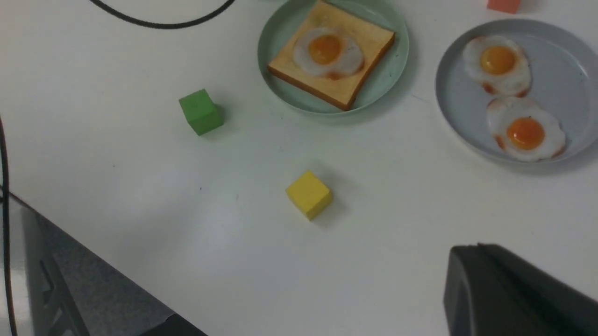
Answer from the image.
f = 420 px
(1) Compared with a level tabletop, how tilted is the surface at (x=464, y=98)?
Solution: 1°.
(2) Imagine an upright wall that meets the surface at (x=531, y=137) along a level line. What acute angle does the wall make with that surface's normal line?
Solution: 7°.
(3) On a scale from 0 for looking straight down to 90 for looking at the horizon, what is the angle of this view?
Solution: 24°.
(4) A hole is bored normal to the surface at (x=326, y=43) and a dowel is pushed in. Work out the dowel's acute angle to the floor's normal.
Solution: 2°.
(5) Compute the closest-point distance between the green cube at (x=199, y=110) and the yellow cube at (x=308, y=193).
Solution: 13 centimetres.
